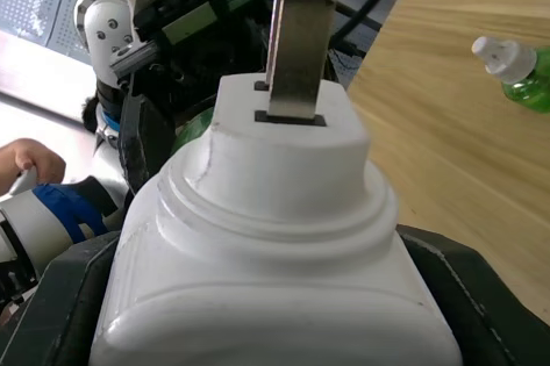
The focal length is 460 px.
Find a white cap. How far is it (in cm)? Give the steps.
Pixel: (511, 61)
Endpoints: (472, 47), (531, 70)
Span in pixels = √((531 − 472)² + (70 − 47)²) = 63 px
Real span ≈ 4.4 cm
Depth = focal length × real span / span in pixels = 460 × 4.4 / 63 = 32.1 cm
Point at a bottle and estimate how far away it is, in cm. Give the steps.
Pixel: (542, 78)
Endpoints: (522, 104), (531, 48)
Span in pixels = √((531 − 522)² + (104 − 48)²) = 57 px
Real span ≈ 4.3 cm
Depth = focal length × real span / span in pixels = 460 × 4.3 / 57 = 34.7 cm
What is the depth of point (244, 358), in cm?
6.2
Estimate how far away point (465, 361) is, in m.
0.066
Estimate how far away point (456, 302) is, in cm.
7.0
